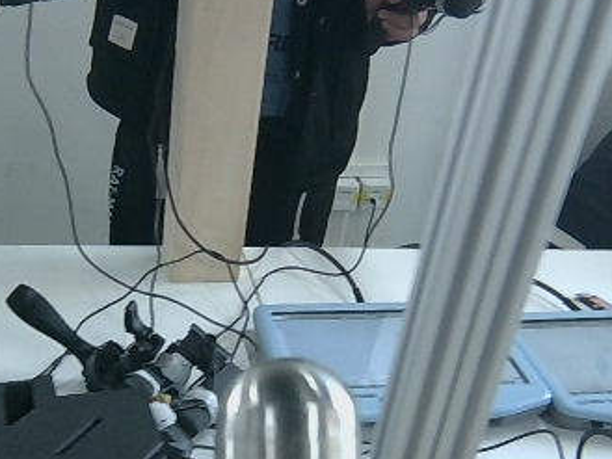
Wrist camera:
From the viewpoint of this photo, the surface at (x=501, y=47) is 44.7 cm away.
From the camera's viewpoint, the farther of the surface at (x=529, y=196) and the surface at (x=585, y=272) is the surface at (x=585, y=272).
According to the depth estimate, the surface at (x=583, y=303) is 123.8 cm from the camera.
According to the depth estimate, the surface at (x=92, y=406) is 67.8 cm from the camera.
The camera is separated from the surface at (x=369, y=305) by 109.3 cm.
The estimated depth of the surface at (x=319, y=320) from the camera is 105.1 cm.
